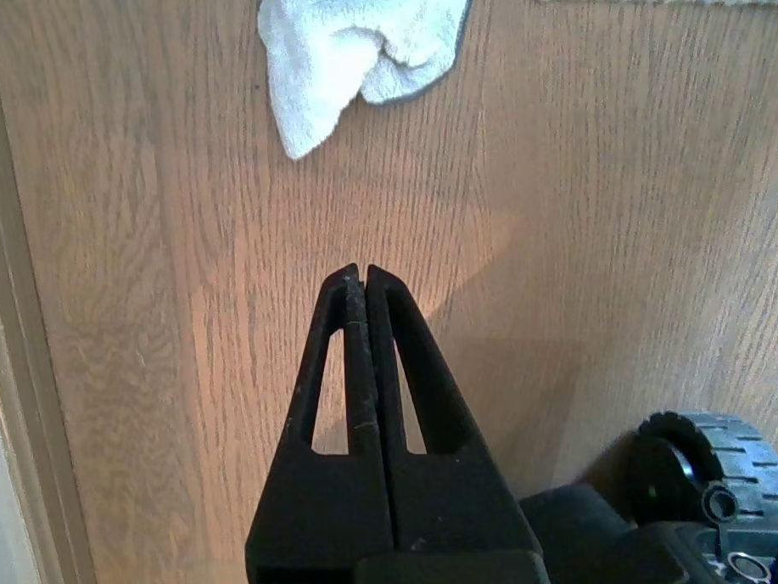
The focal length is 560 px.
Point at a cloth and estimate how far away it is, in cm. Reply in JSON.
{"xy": [357, 64], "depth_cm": 36.6}
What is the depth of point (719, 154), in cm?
44.1
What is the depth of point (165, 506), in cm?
60.7
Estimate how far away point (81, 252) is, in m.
0.482
